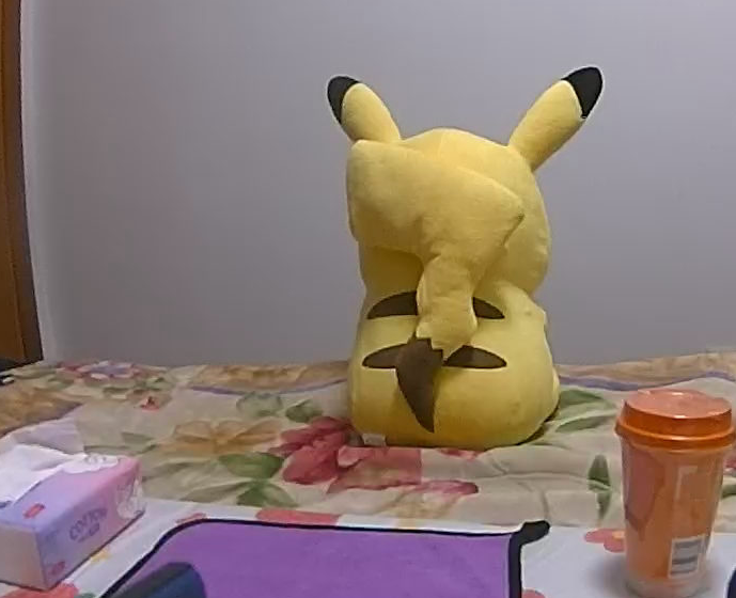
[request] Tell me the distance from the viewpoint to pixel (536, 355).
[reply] 0.89 m
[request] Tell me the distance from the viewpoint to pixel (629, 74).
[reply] 1.71 m
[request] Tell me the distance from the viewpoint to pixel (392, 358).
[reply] 0.86 m
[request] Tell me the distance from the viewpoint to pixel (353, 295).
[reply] 1.95 m
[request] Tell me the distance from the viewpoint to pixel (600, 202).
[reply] 1.77 m
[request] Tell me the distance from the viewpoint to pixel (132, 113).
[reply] 2.02 m
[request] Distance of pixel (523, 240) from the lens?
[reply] 0.89 m
